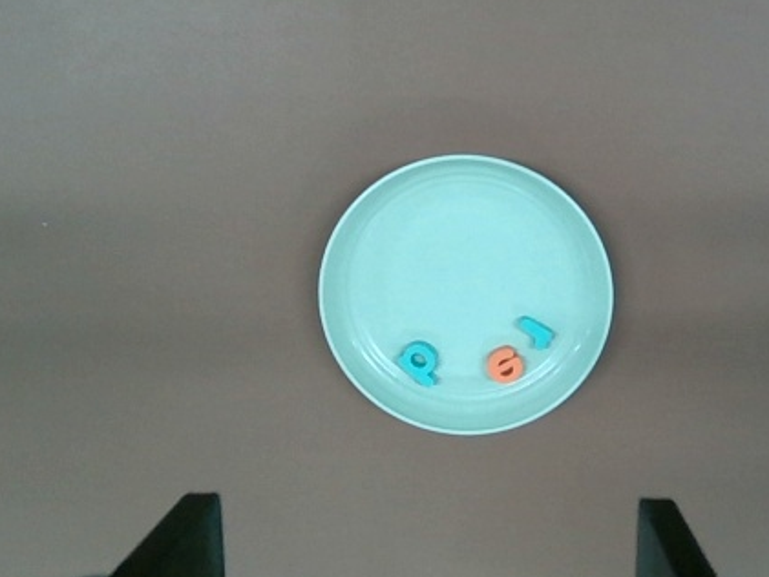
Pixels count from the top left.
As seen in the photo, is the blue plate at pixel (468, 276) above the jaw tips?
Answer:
Yes.
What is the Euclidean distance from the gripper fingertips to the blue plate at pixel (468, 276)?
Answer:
About 33.2 cm.
